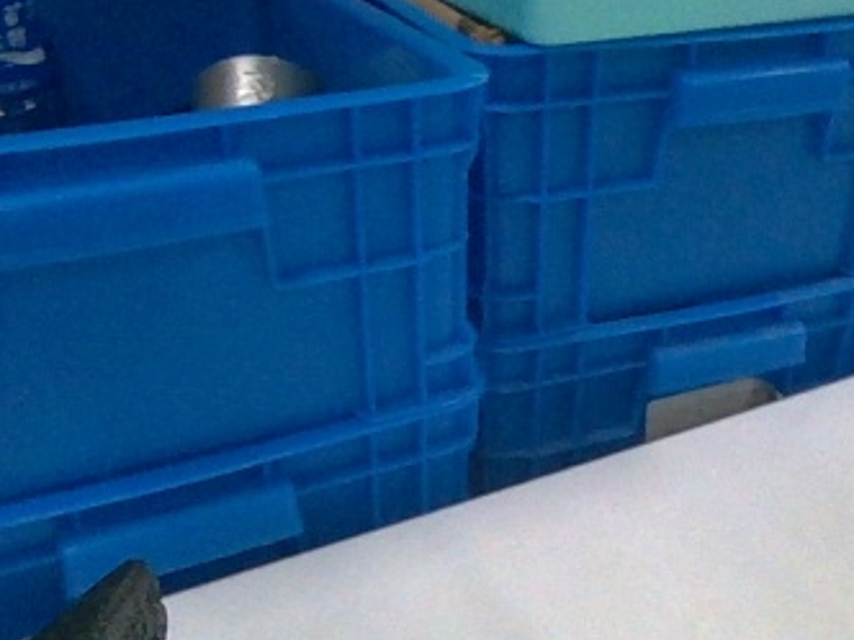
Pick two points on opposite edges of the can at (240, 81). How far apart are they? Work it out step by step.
Physical size ≈ 6.2 cm
Opposite edges: (199, 86), (307, 74)
Apparent size = sqrt((307 - 199)^2 + (86 - 74)^2) = 109 px
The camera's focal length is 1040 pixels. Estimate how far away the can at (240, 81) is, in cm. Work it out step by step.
Depth = focal length * physical size / apparent size = 1040 * 6.2 / 109 = 59.2 cm
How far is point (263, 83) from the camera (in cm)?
59.5
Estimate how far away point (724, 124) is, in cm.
54.8
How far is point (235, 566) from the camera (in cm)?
49.3
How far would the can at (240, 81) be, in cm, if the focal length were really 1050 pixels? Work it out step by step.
Depth = focal length * physical size / apparent size = 1050 * 6.2 / 109 = 59.7 cm
